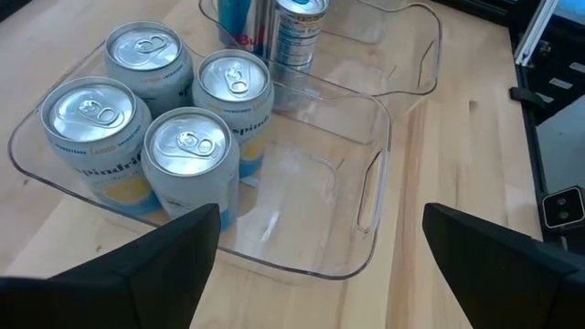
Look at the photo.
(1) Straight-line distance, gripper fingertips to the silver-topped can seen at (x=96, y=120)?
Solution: 160 mm
